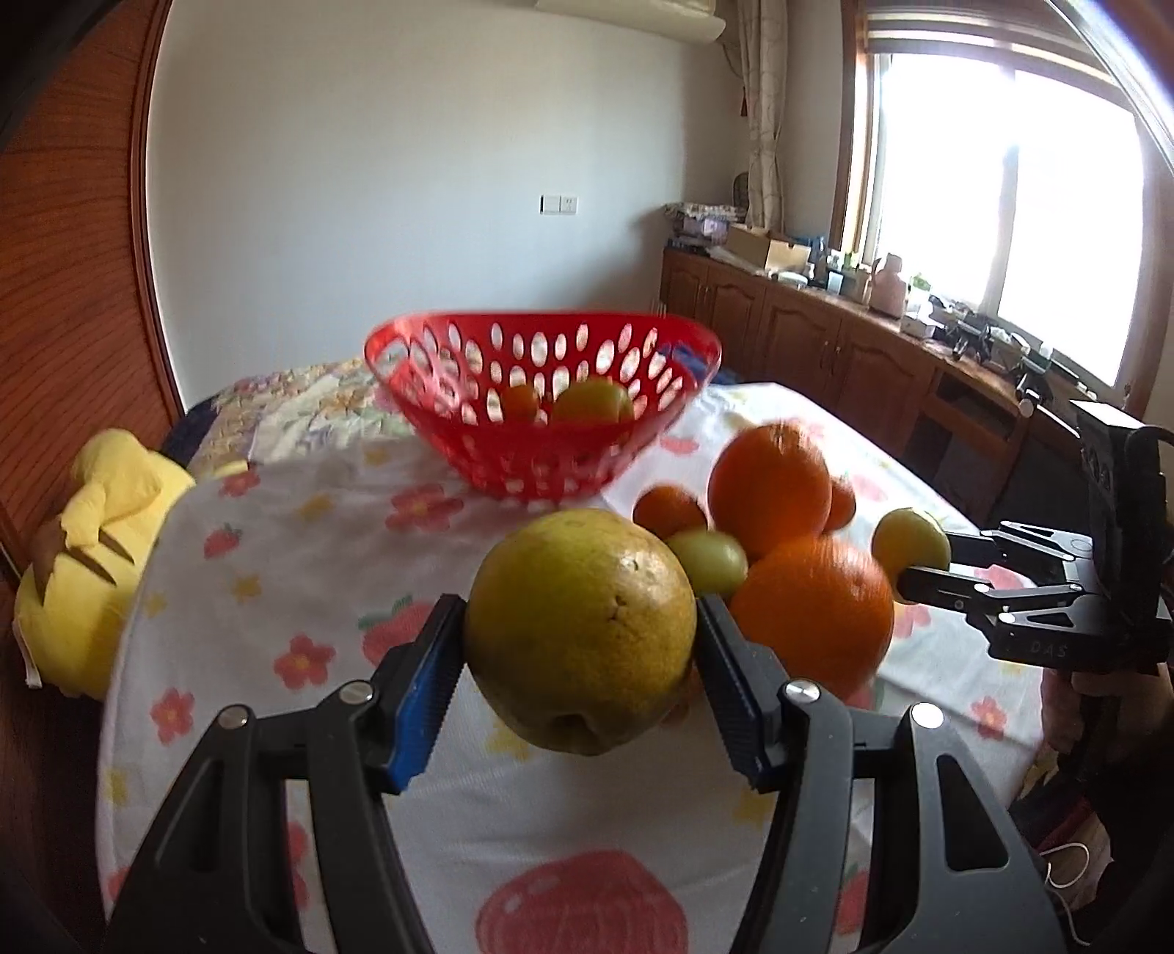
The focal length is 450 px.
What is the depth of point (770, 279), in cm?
150.7
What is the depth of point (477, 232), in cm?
172.8
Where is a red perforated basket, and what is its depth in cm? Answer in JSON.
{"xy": [446, 369], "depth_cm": 36.1}
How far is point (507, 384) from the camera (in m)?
0.39
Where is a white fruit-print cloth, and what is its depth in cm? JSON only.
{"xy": [283, 577], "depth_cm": 23.0}
